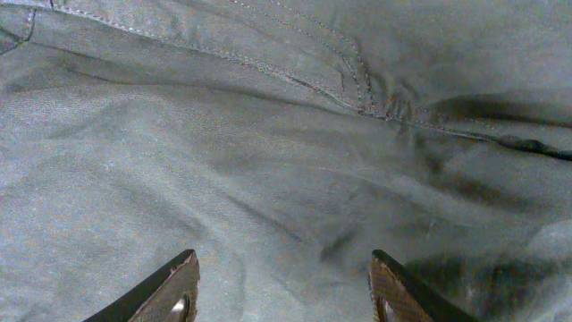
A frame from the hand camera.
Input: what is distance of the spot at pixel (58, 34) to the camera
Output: 13.2 centimeters
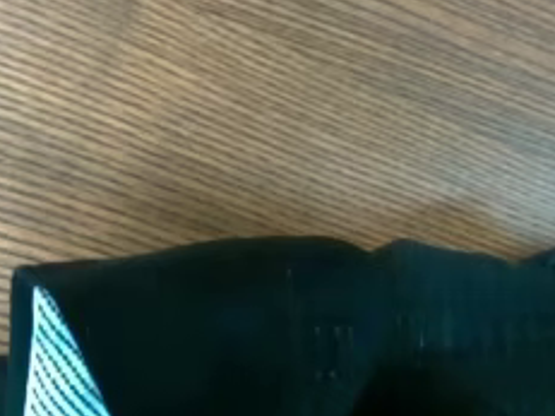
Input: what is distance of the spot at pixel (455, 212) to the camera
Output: 22.1 centimeters
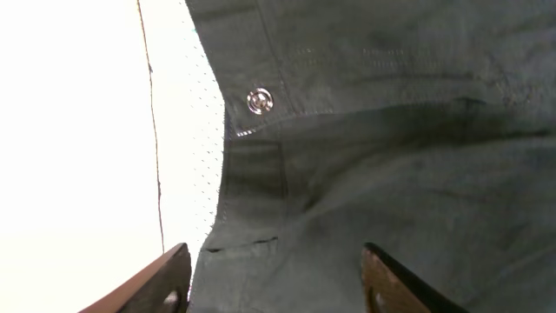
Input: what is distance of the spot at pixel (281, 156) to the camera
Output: 18.8 centimeters
